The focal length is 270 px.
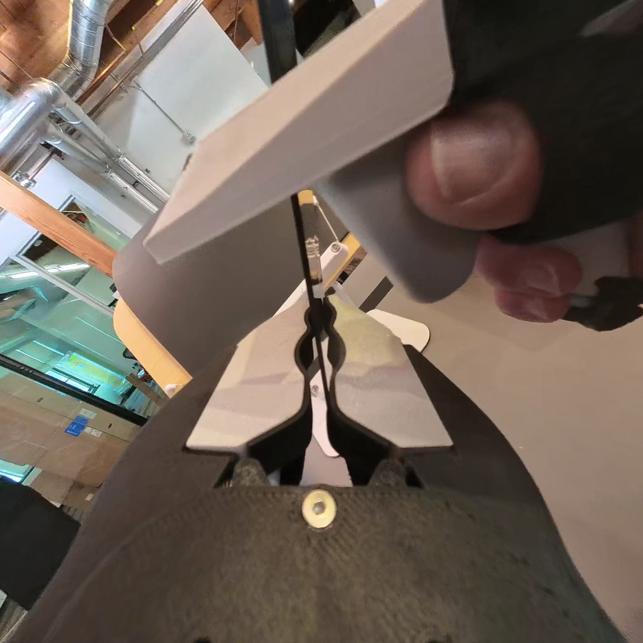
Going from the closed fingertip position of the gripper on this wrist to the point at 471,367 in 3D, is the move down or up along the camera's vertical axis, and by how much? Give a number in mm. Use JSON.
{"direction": "down", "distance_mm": 61}

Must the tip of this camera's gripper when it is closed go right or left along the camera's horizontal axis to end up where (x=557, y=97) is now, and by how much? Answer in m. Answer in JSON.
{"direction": "right", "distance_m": 0.036}

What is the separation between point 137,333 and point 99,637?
39.1cm

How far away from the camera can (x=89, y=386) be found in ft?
15.915

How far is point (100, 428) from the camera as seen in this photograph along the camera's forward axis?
3071 mm

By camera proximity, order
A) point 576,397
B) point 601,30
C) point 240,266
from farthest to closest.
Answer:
point 240,266 → point 576,397 → point 601,30

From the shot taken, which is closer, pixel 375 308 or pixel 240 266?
pixel 240 266

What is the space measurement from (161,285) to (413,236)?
15.60 inches

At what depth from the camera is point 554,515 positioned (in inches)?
7.44

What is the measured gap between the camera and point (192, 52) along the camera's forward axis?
355.3 centimetres

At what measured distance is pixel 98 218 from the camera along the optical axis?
3383mm

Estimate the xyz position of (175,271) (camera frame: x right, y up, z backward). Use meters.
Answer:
(-0.204, 0.070, -0.376)

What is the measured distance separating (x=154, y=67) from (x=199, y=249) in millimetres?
4831

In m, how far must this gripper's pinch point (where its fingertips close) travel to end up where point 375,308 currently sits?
0.369

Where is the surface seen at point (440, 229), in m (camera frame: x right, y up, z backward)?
(0.028, 0.022, -0.064)

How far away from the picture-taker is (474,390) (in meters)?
0.282

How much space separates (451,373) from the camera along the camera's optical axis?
312 mm

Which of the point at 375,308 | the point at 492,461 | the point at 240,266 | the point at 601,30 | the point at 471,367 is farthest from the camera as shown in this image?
the point at 375,308

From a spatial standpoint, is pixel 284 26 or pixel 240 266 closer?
pixel 284 26

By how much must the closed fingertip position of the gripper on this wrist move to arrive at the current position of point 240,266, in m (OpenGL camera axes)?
(-0.105, 0.061, -0.208)

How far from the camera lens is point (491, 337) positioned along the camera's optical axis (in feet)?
1.000

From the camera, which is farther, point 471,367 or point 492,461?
point 471,367

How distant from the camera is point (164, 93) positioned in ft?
11.718

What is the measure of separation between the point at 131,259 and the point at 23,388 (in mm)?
3814

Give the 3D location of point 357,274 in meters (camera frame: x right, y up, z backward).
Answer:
(0.086, 0.111, -0.641)

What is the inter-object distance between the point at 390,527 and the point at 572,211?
2.60 inches

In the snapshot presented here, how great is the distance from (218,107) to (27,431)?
14.880 ft
